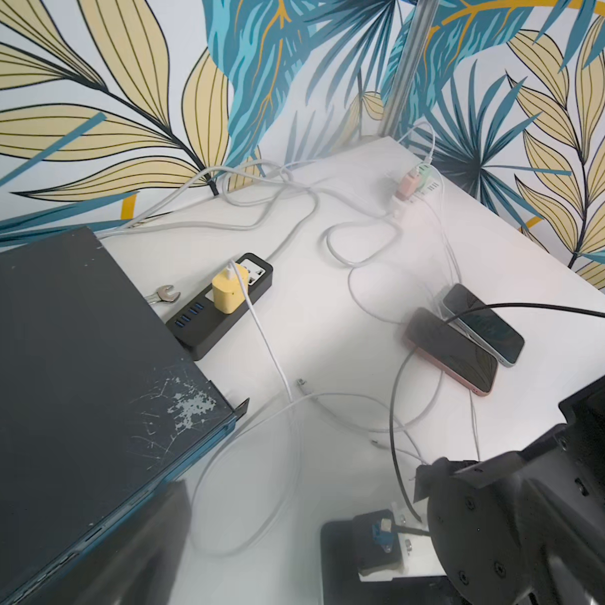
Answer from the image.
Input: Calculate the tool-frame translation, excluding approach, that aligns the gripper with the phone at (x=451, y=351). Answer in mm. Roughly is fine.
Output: right 151 and down 208
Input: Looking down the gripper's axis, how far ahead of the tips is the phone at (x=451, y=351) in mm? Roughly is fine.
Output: 364
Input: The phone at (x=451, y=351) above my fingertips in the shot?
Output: yes
